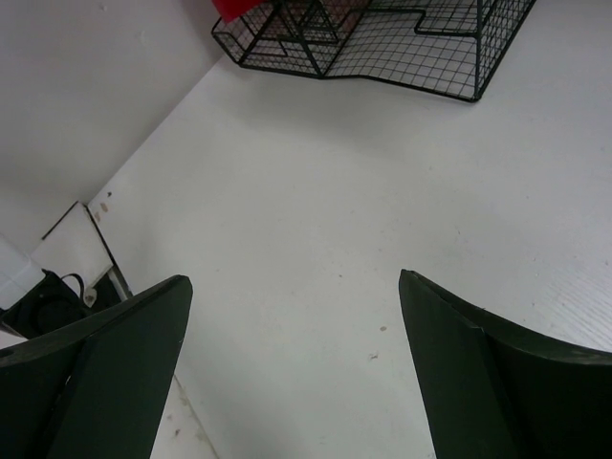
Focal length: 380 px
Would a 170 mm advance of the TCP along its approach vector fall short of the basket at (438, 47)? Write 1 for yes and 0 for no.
1

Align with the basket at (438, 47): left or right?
right

